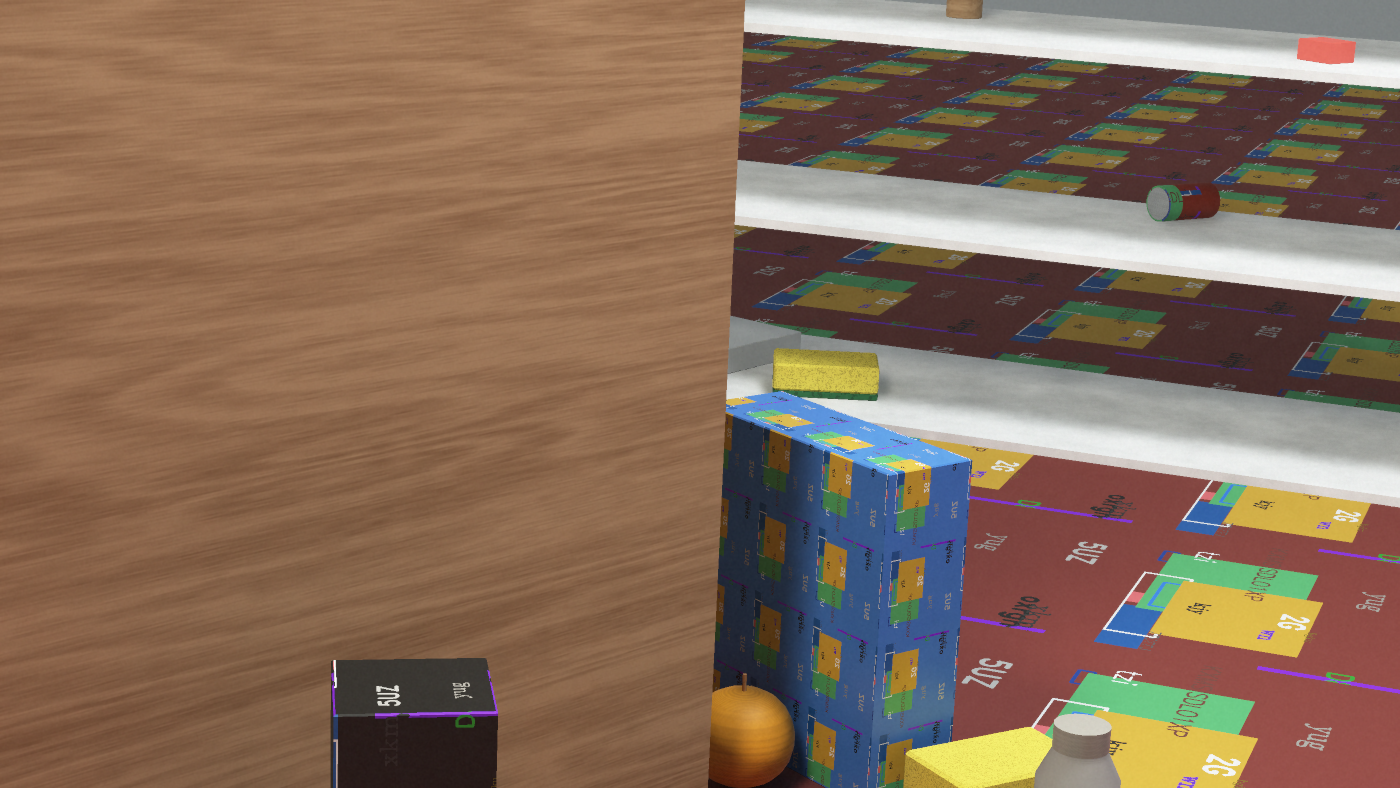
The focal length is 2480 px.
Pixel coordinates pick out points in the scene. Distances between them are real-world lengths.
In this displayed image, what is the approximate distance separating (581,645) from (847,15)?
1.107m

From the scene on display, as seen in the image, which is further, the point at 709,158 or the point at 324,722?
the point at 709,158

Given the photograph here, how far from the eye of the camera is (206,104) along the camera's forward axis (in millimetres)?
1046

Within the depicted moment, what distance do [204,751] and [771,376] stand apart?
128.3 cm

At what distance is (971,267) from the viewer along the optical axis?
294.1cm

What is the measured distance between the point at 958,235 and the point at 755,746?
2.793ft

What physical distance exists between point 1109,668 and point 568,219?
0.618 m

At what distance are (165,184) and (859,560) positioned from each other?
506mm

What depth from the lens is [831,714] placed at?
1430 mm

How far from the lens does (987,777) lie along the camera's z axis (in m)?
1.376

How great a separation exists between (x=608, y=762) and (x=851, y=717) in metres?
0.168

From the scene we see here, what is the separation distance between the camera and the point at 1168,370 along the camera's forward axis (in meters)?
2.481

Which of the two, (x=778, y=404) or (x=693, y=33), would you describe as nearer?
(x=693, y=33)

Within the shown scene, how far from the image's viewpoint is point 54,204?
1002 mm

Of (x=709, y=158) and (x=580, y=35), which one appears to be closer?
(x=580, y=35)

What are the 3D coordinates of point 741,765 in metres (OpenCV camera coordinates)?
(0.024, 0.211, 1.412)

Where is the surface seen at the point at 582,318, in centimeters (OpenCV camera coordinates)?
(-5.8, -3.8, 123.4)

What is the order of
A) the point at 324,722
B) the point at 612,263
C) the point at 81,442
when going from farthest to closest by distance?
1. the point at 612,263
2. the point at 324,722
3. the point at 81,442

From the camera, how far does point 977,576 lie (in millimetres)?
1830

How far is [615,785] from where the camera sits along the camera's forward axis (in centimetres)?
132.5

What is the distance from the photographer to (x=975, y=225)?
7.273 ft

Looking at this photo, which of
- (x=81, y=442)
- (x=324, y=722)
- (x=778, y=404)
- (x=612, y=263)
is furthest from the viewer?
(x=778, y=404)

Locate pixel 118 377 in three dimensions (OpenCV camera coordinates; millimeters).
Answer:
(-244, -7, 1042)
